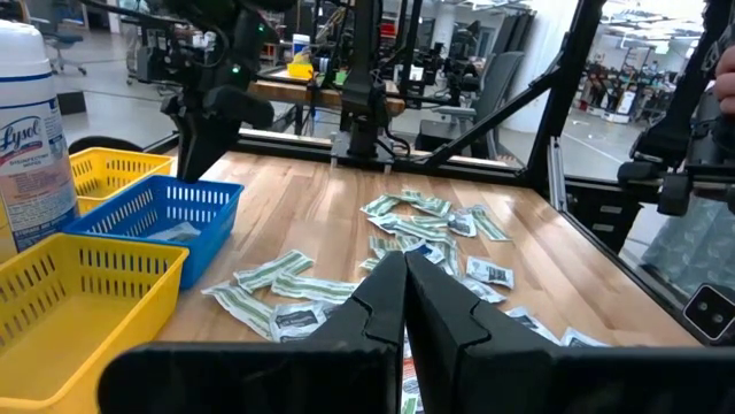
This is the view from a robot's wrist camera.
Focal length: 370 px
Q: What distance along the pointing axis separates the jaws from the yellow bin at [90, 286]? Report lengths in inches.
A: Around 7.1 in.
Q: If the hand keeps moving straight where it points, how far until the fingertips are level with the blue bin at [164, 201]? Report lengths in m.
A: Around 0.331 m.
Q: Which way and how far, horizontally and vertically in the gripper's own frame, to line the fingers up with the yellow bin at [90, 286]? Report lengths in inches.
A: 10.0 in left, then 4.6 in down.
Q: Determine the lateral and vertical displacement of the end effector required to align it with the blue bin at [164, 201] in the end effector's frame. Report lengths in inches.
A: 10.3 in left, then 3.5 in down.
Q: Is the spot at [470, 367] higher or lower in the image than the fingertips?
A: Lower.
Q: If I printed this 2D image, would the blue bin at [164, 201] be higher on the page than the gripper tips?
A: Yes.
